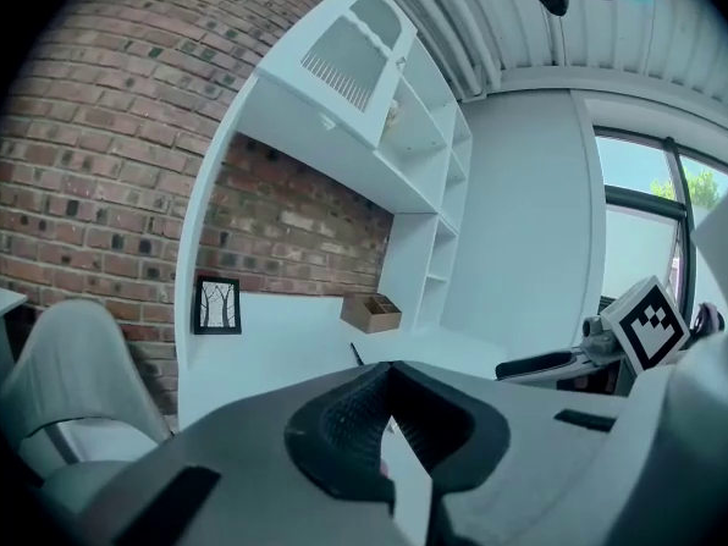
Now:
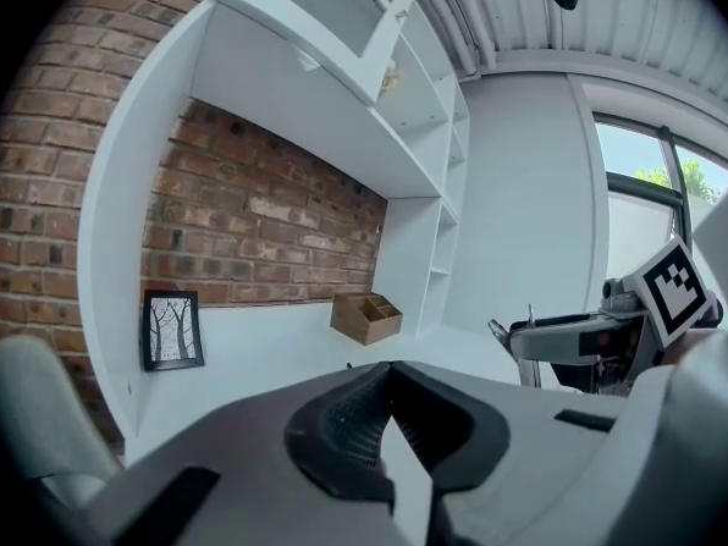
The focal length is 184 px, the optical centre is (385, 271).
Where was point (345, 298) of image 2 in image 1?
[353, 295]
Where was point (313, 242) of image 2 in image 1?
[330, 248]
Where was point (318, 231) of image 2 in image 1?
[334, 239]
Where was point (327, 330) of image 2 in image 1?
[337, 320]
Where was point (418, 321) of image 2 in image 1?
[414, 318]
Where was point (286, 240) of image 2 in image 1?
[308, 245]
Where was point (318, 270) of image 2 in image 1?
[332, 271]
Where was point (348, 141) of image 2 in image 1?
[359, 171]
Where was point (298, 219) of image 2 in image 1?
[319, 229]
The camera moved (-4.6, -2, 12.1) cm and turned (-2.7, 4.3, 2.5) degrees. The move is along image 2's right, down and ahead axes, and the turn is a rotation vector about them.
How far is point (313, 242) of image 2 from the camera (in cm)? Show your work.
Same point in image 1: (330, 248)
Lens distortion: small
Without the rotation = (330, 248) rotated by (2.7, -4.3, -2.5) degrees = (313, 241)
Disparity in y = 241 - 242 = -1 px, too small to triangulate
Depth ≈ 58.3 cm
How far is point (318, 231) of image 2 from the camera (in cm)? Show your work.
Same point in image 1: (334, 239)
Lens distortion: small
Without the rotation = (334, 239) rotated by (2.7, -4.3, -2.5) degrees = (317, 232)
Disparity in x = 317 - 318 = -1 px, too small to triangulate
Depth ≈ 58.9 cm
